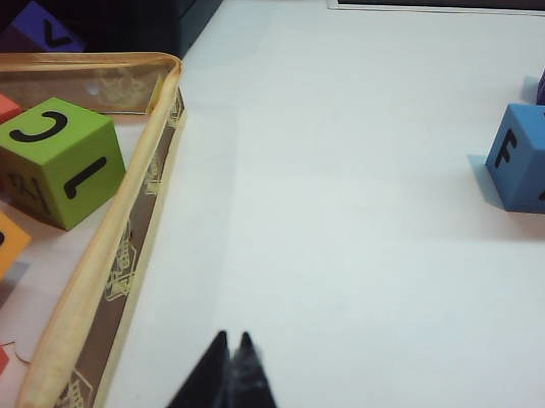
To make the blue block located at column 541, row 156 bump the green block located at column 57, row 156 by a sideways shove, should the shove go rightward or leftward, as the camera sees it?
Leftward
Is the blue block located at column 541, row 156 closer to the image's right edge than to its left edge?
Yes
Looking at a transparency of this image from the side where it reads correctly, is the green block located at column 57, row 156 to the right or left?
Left
